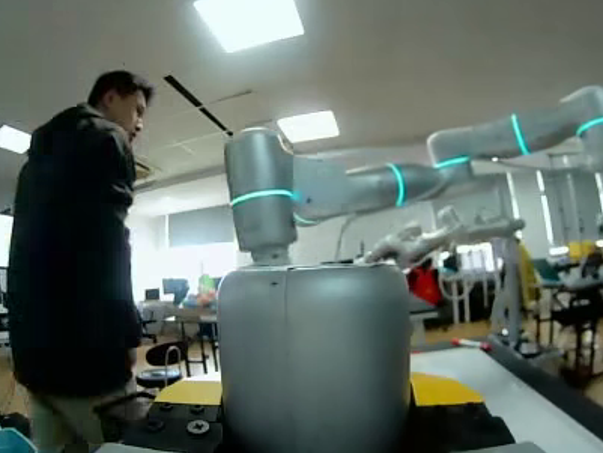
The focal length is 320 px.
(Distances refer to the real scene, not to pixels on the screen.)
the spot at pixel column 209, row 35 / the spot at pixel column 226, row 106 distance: 1.02 m
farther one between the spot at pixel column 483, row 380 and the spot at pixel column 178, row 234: the spot at pixel column 178, row 234
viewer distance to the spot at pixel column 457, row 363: 0.58 m
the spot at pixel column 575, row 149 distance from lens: 3.30 m
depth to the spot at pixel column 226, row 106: 2.90 m
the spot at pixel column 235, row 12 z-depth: 1.65 m
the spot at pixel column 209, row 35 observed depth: 1.90 m
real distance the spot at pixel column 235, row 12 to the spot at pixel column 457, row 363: 2.10 m
